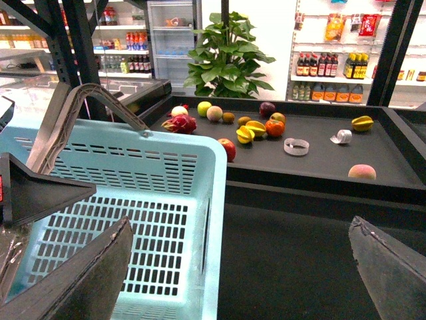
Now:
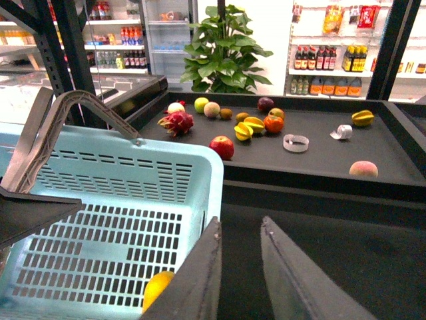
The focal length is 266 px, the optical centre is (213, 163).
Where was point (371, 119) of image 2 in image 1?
[371, 124]
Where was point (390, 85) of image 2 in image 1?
[390, 91]
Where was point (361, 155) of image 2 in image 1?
[360, 159]
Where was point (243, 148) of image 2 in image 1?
[244, 151]
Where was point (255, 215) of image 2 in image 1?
[256, 214]
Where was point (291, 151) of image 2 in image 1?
[292, 154]
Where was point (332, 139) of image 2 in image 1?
[332, 143]
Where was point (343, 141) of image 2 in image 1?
[342, 145]
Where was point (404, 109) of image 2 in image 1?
[403, 115]
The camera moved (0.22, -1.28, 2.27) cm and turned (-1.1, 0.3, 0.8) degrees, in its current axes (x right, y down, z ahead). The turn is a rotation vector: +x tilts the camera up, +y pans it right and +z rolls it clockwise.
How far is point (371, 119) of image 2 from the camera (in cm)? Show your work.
Same point in image 1: (371, 124)
Lens distortion: small
Corrected for the turn = (371, 124) rotated by (1.1, -0.3, -0.8) degrees = (369, 117)
Parallax in x = 369 - 371 = -2 px, too small to triangulate
Depth by eye ≈ 119.1 cm
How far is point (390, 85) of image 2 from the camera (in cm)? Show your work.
Same point in image 1: (390, 91)
Lens distortion: small
Corrected for the turn = (390, 91) rotated by (1.1, -0.3, -0.8) degrees = (388, 83)
Parallax in x = 388 - 390 = -2 px, too small to triangulate
Depth by eye ≈ 153.3 cm
